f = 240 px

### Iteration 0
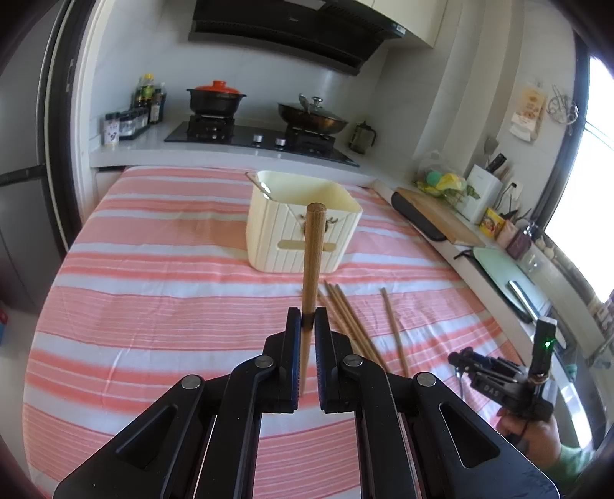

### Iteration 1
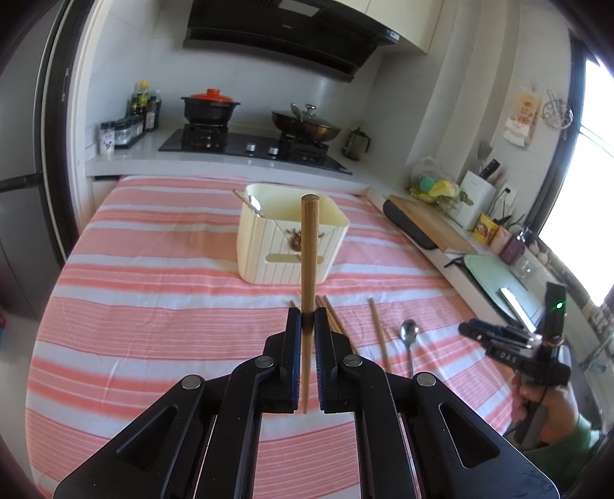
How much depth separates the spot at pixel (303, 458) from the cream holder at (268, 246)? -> 15.9 cm.
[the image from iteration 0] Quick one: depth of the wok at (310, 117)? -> 81.3 cm.
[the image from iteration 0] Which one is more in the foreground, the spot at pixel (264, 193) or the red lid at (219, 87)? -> The spot at pixel (264, 193).
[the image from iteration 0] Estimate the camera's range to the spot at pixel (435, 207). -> 74.4 cm.
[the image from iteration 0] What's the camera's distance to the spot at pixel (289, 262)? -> 37.7 cm.
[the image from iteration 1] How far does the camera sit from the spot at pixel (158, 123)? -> 88.4 cm.
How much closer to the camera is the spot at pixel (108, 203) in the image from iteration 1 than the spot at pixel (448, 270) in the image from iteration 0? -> 13.9 cm.
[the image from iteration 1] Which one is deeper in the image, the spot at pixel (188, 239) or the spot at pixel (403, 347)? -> The spot at pixel (188, 239).
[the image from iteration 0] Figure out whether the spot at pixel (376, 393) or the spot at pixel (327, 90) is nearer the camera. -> The spot at pixel (376, 393).
